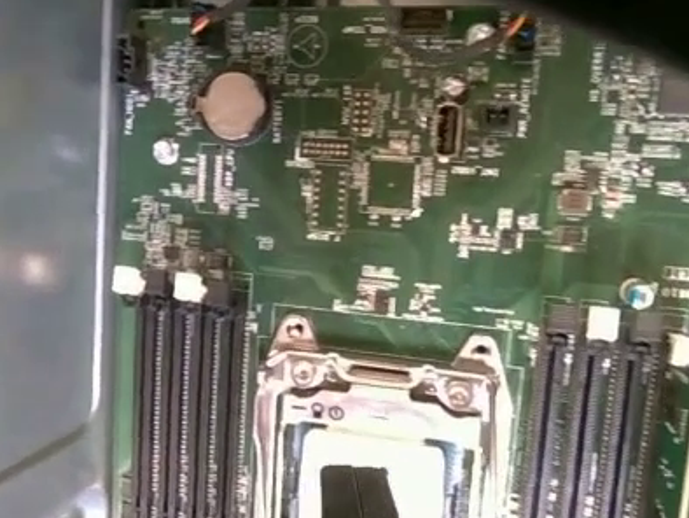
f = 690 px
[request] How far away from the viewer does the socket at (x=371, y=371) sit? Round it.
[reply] 8 inches.
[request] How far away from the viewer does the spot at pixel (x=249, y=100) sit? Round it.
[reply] The spot at pixel (x=249, y=100) sits about 8 inches away.
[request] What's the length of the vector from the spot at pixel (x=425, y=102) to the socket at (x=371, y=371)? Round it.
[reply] I get 3 inches.
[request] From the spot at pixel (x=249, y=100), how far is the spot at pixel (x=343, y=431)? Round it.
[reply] It comes to 4 inches.
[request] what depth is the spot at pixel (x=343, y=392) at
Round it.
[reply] It's 8 inches away.
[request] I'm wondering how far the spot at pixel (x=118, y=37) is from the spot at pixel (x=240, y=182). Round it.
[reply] roughly 2 inches
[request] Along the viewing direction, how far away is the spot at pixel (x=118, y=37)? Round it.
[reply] 8 inches or so.
